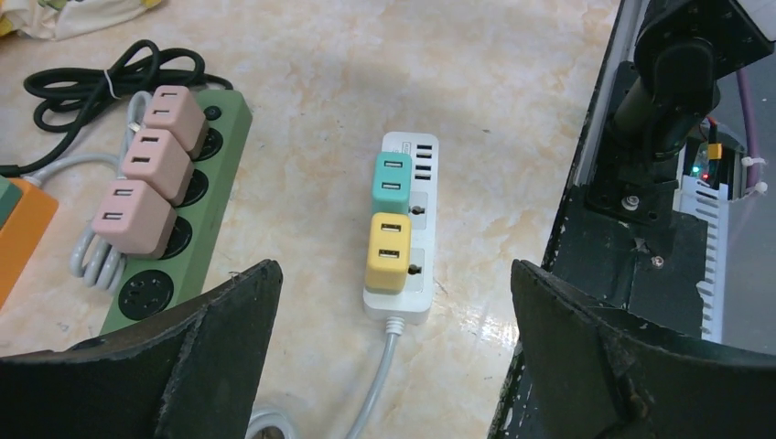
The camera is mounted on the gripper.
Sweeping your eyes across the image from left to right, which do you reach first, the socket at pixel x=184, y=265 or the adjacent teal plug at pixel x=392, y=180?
The socket
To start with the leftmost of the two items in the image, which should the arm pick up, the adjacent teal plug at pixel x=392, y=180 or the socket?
The socket
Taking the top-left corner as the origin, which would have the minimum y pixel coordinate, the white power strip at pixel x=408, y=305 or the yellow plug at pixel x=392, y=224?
The yellow plug
